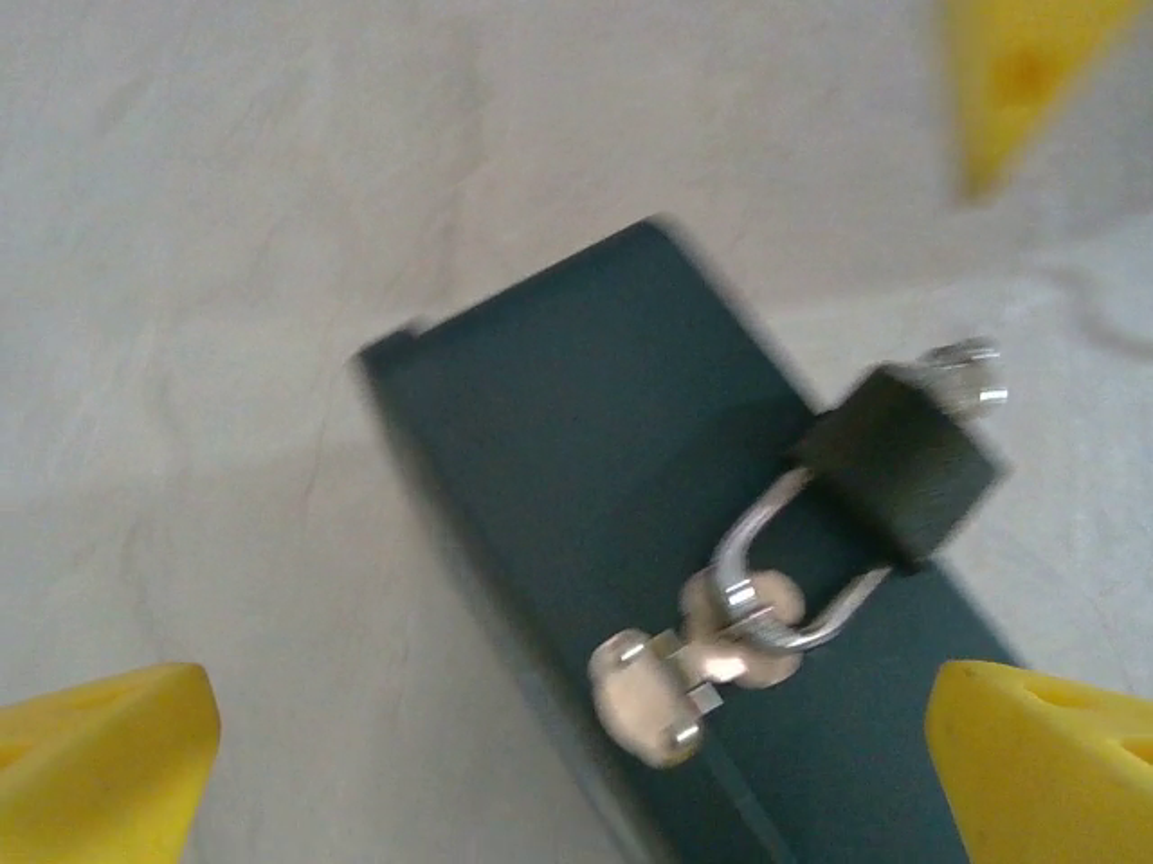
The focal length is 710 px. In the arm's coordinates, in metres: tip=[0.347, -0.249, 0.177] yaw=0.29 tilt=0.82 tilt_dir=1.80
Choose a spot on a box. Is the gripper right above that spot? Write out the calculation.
Box: pixel (593, 468)
Spot straight below the gripper: (561, 702)
Offset right in the image ≈ 0.007 m
Offset up in the image ≈ 0.042 m
Image right, in the arm's axes = (cos(yaw), sin(yaw)) = (cos(0.29), sin(0.29)) = (0.958, 0.286)
Image up, in the arm's axes = (-sin(yaw), cos(yaw)) = (-0.286, 0.958)
Move = offset right × image right + offset up × image up = 0.007 × (0.958, 0.286) + 0.042 × (-0.286, 0.958) = (-0.005, 0.042) m
New position = tip + move = (0.347, -0.249) + (-0.005, 0.042) = (0.342, -0.207) m
Distance to move = √((-0.005)² + 0.042²) = 0.042 m
Lined up (within 0.02 m)? 0.042 ≥ 0.02, so no
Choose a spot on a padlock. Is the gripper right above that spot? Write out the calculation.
Padlock: pixel (899, 468)
Spot straight below the gripper: (561, 702)
Offset right in the image ≈ 0.062 m
Offset up in the image ≈ 0.039 m
Image right, in the arm's axes = (cos(yaw), sin(yaw)) = (cos(0.29), sin(0.29)) = (0.958, 0.286)
Image up, in the arm's axes = (-sin(yaw), cos(yaw)) = (-0.286, 0.958)
Move = offset right × image right + offset up × image up = 0.062 × (0.958, 0.286) + 0.039 × (-0.286, 0.958) = (0.048, 0.055) m
New position = tip + move = (0.347, -0.249) + (0.048, 0.055) = (0.395, -0.194) m
Distance to move = √(0.048² + 0.055²) = 0.073 m
Lined up (within 0.02 m)? 0.073 ≥ 0.02, so no
